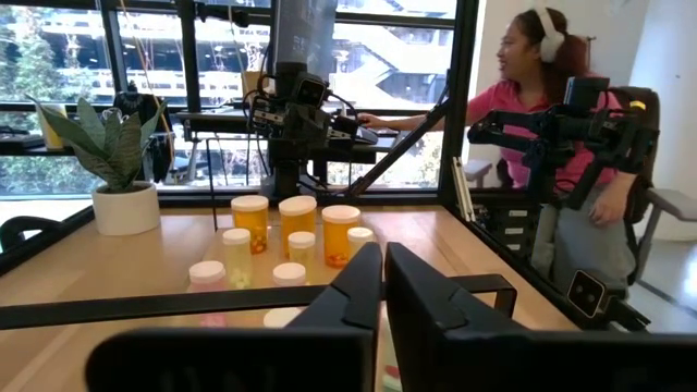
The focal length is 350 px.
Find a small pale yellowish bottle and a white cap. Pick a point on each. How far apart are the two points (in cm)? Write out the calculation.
Small pale yellowish bottle: pixel (237, 235), depth: about 35.7 cm
White cap: pixel (289, 272), depth: about 28.2 cm
Gap across the image: about 6.9 cm
Depth gap = 35.7 - 28.2 = 7.5 cm
Distance = sqrt(gap across the image^2 + depth gap^2) = sqrt(6.9^2 + 7.5^2) = 10.2 cm
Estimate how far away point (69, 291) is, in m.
0.431
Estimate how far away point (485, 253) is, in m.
0.569
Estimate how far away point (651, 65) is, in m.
2.734
